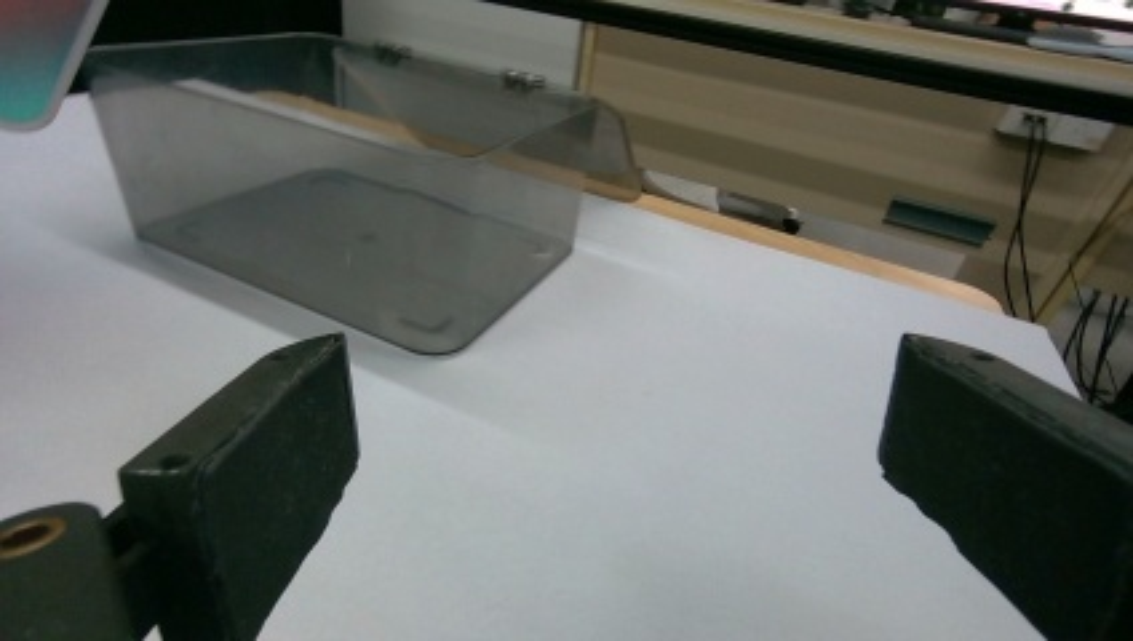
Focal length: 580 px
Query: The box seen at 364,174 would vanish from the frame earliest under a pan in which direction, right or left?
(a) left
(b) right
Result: b
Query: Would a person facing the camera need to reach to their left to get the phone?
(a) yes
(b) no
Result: b
